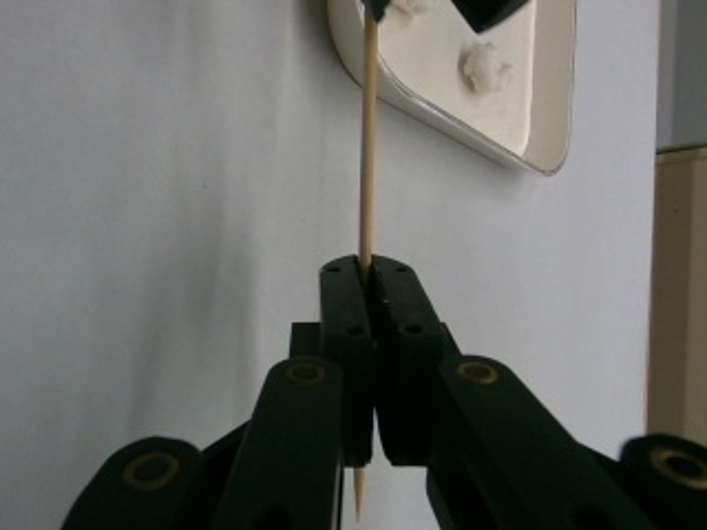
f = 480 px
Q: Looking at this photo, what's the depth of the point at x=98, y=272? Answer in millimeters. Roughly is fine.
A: 98
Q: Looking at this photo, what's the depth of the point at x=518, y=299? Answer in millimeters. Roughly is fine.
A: 238
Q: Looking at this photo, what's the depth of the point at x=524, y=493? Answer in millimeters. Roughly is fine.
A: 50
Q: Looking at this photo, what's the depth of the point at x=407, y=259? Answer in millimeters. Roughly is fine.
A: 176
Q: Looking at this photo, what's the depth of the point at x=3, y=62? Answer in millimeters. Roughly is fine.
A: 86
